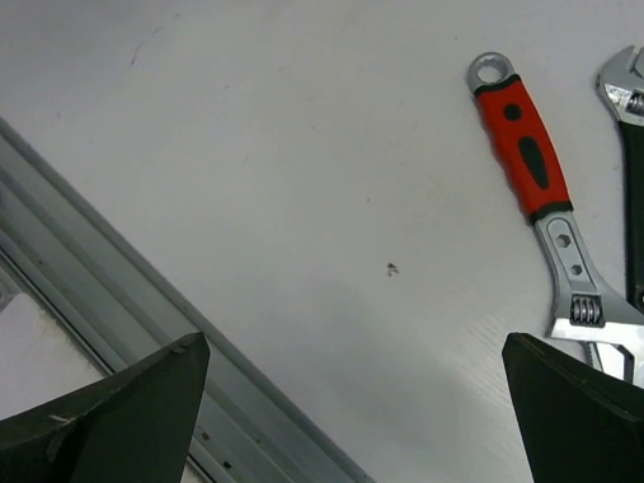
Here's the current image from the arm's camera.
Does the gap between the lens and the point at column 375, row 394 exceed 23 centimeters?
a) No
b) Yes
b)

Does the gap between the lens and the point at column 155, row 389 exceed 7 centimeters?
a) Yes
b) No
a)

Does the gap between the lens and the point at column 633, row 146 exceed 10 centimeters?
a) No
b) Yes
b)

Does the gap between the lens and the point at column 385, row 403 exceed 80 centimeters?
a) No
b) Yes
a)

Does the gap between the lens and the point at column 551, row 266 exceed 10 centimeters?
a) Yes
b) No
a)

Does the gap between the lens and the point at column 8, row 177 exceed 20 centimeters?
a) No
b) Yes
b)

